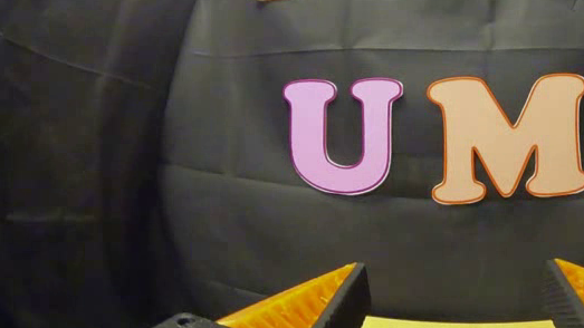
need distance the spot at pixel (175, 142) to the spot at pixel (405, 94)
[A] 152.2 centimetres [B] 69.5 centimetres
B
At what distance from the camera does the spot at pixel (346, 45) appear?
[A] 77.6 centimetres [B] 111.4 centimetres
A
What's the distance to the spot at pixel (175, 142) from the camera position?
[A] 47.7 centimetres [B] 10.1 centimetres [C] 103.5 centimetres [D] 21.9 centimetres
C
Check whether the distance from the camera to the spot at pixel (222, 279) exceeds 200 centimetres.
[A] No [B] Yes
A
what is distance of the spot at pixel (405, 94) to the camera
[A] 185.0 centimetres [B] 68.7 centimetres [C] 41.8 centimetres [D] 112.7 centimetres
B
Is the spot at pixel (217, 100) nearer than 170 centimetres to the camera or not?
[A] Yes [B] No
A
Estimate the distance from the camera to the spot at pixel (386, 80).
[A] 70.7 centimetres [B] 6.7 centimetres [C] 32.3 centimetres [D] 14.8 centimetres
A
